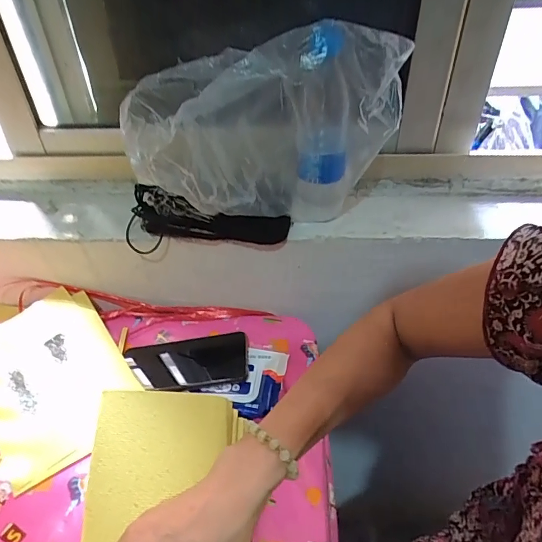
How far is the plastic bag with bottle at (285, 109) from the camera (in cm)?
50.5
